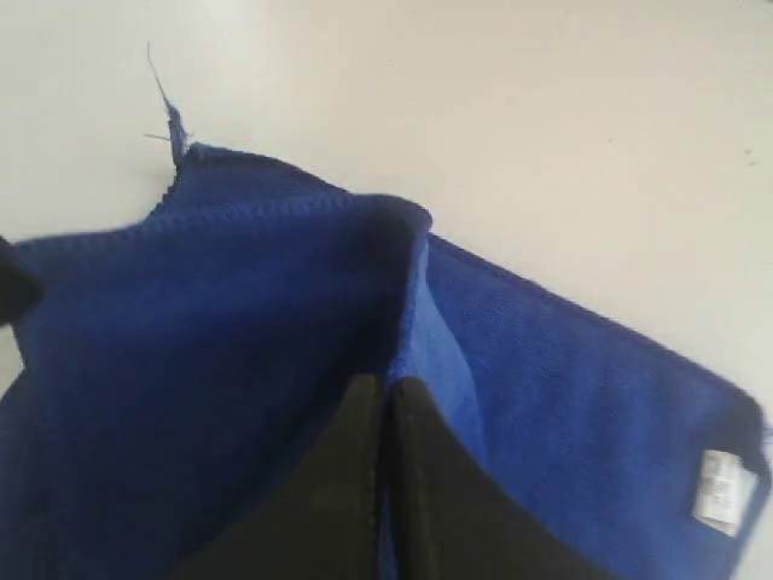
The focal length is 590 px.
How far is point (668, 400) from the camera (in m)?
0.242
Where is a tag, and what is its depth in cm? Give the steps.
Location: (724, 488)
Opposite edges: (716, 529), (731, 453)
Size in the image = √((731 − 716)² + (529 − 453)²) = 77 px
Actual size ≈ 2.9 cm
Distance from the camera = focal length × actual size ÷ size in the image = 590 × 2.9 ÷ 77 = 22.2 cm
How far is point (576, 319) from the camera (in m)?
0.257
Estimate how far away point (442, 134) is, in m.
0.298
